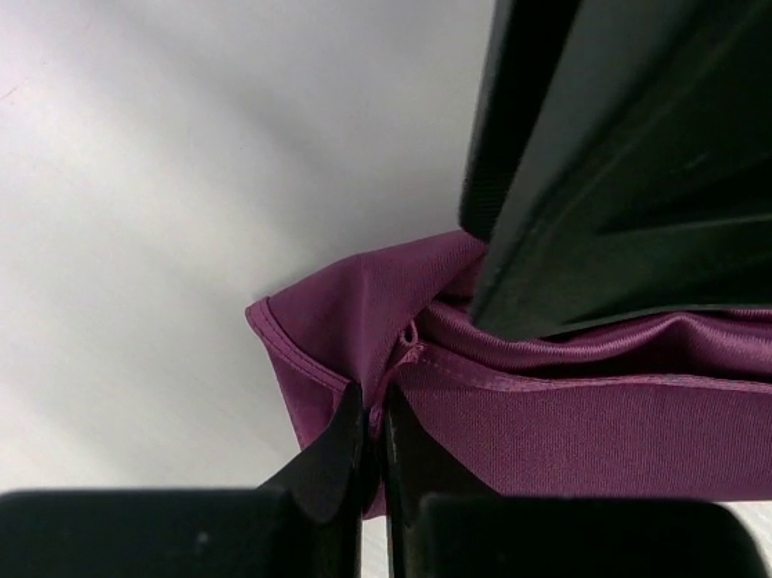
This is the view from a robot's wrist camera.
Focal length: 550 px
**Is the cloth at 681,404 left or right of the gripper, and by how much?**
Roughly 80 millimeters right for the cloth at 681,404.

